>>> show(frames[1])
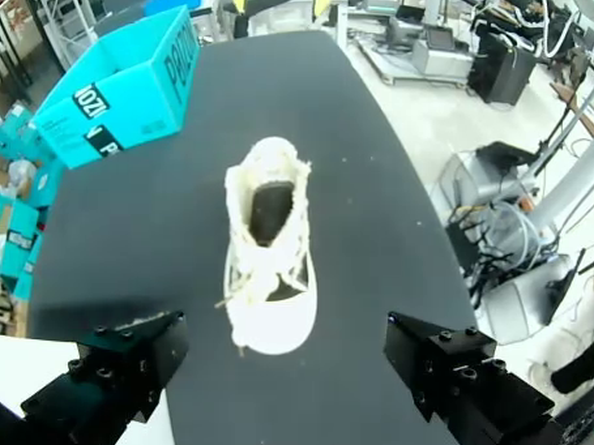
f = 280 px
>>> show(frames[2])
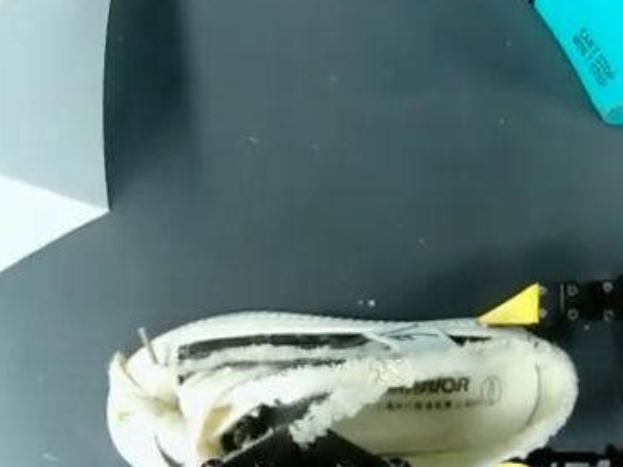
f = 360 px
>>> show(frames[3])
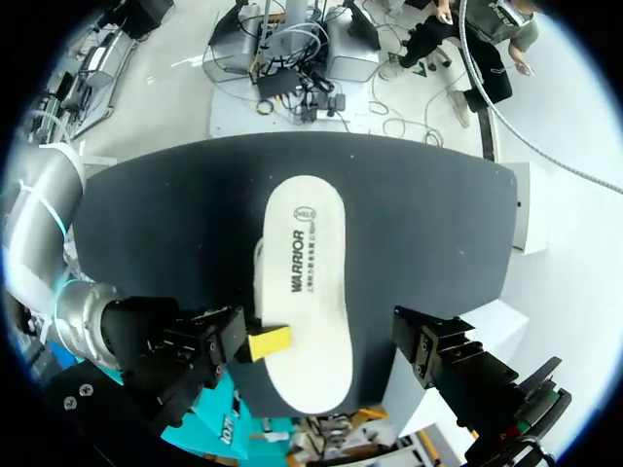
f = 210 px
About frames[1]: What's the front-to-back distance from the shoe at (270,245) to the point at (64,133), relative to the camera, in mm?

about 113 millimetres

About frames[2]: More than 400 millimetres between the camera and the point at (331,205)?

no

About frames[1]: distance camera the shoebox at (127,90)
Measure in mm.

about 346 millimetres

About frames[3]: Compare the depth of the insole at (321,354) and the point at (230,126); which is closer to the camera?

the insole at (321,354)

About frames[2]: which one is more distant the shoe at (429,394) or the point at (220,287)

the point at (220,287)

